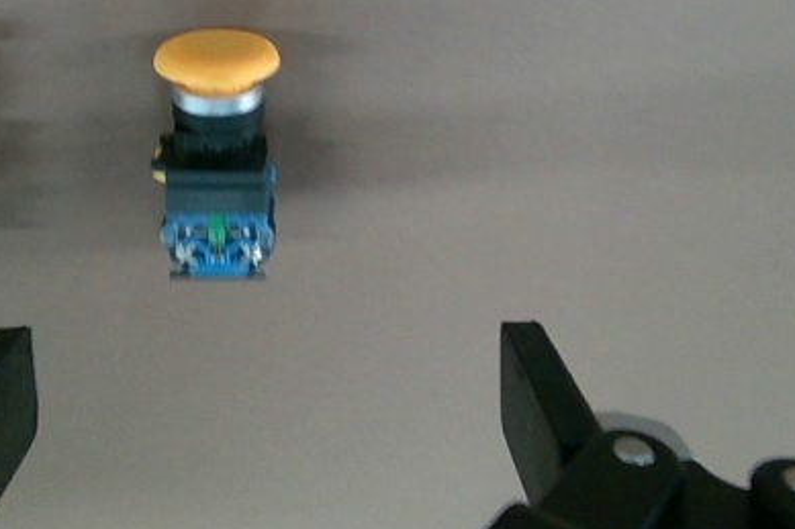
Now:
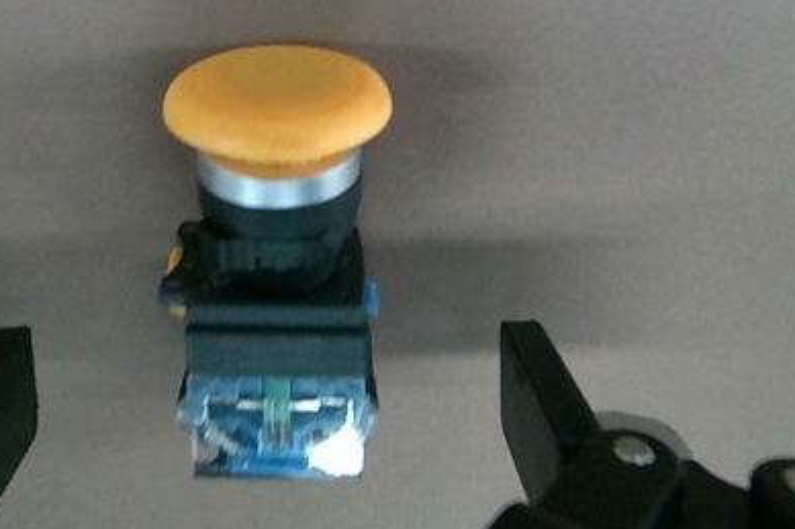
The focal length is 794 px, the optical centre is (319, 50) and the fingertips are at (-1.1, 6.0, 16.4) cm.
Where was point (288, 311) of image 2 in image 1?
[223, 175]
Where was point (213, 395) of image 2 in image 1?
[180, 225]
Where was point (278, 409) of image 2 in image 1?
[218, 234]
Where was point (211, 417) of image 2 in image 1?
[179, 240]
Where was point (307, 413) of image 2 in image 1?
[234, 237]
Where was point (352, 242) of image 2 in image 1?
[261, 142]
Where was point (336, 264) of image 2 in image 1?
[250, 149]
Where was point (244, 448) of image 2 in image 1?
[198, 260]
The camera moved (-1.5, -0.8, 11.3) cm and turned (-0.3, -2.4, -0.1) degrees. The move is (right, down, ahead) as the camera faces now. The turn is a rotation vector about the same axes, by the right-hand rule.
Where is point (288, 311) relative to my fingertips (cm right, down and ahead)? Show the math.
Match in image 1: (223, 175)
Lens distortion: small
Without the rotation = (223, 175) rotated by (0.3, 2.4, 0.1) degrees = (256, 170)
Parallax in y = 170 - 311 = -141 px
Pixels from centre = 170 - 50 = 120 px
Depth = (focal length * move down - pixels from centre * move ahead) / parallax = (794 * (-0.8) - 120 * 11.3) / (-141) = (-635.2 - 1356) / (-141) = -1991.2 / (-141) = 14.1 cm
Right of the camera = (x - centre x) * depth / focal length = (288 - 319) * 14.1 / 794 = -0.6 cm
Down from the camera = (y - centre y) * depth / focal length = (311 - 50) * 14.1 / 794 = 4.6 cm
From the fingertips = (right, down, depth) - fingertips = (-0.6, 4.6, 14.1) - (-1.1, 6.0, 16.4) = (0.5, -1.4, -2.3) cm
Is that point where the fingertips would close? maybe
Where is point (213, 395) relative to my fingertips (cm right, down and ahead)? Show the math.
Match in image 1: (180, 225)
Lens distortion: small
Without the rotation = (180, 225) rotated by (0.3, 2.4, 0.1) degrees = (214, 219)
Parallax in y = 219 - 395 = -176 px
Pixels from centre = 219 - 50 = 169 px
Depth = (focal length * move down - pixels from centre * move ahead) / parallax = (794 * (-0.8) - 169 * 11.3) / (-176) = (-635.2 - 1909.7) / (-176) = -2544.9 / (-176) = 14.5 cm
Right of the camera = (x - centre x) * depth / focal length = (213 - 319) * 14.5 / 794 = -1.9 cm
Down from the camera = (y - centre y) * depth / focal length = (395 - 50) * 14.5 / 794 = 6.3 cm
From the fingertips = (right, down, depth) - fingertips = (-1.9, 6.3, 14.5) - (-1.1, 6.0, 16.4) = (-0.8, 0.3, -1.9) cm
Is that point where the fingertips would close? yes
